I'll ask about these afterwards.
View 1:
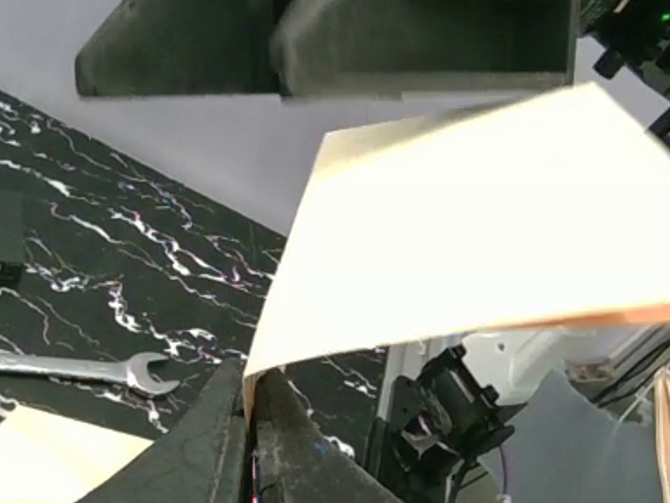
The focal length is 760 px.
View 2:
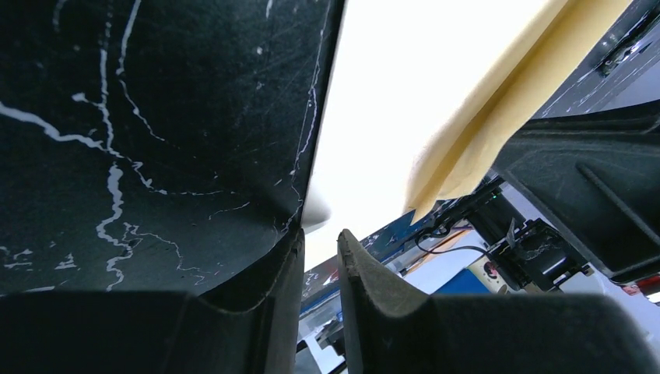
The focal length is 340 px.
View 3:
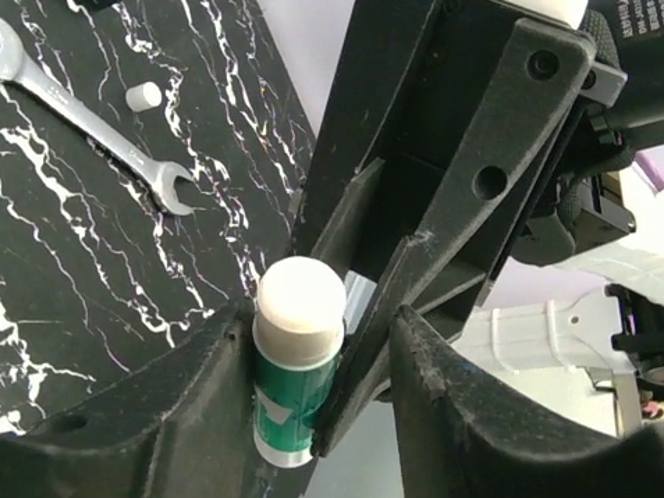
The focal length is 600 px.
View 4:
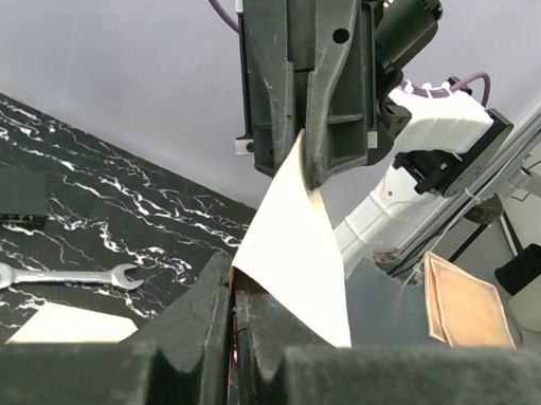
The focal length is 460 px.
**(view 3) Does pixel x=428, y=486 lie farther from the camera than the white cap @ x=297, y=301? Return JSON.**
{"value": false}

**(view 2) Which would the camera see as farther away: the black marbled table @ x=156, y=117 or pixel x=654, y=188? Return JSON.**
{"value": "pixel x=654, y=188"}

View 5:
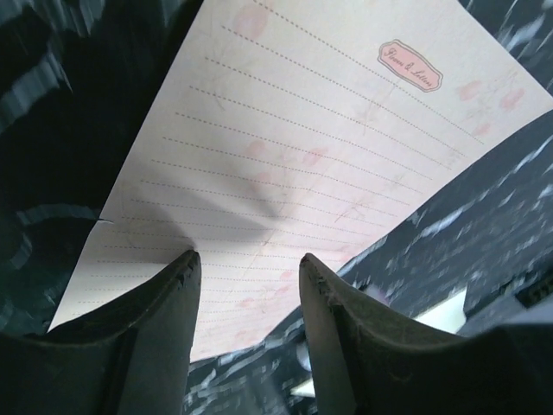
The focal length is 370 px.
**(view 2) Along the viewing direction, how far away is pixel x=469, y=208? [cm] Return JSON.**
{"value_cm": 46.1}

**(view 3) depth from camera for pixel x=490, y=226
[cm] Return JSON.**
{"value_cm": 18.2}

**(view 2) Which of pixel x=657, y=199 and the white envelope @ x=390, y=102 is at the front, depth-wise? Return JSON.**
{"value": "white envelope @ x=390, y=102"}

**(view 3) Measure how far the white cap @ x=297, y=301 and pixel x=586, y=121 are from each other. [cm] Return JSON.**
{"value_cm": 20.0}

